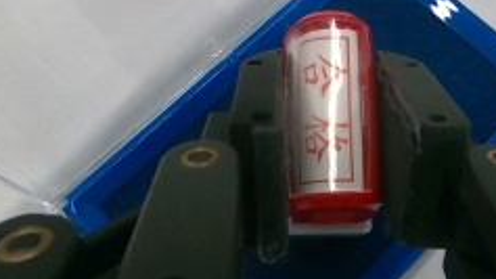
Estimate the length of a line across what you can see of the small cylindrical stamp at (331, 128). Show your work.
True span ≈ 4.8 cm
Endpoints: (327, 13), (335, 223)
Apparent span = √((335 − 327)² + (223 − 13)²) = 210 px
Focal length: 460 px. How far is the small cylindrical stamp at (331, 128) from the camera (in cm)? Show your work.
Distance from the camera = focal length × true span / apparent span = 460 × 4.8 / 210 = 10.5 cm
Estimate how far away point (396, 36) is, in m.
0.145
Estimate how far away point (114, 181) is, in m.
0.133
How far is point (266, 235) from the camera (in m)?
0.090
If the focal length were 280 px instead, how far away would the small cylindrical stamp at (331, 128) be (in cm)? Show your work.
Distance from the camera = focal length × true span / apparent span = 280 × 4.8 / 210 = 6.4 cm
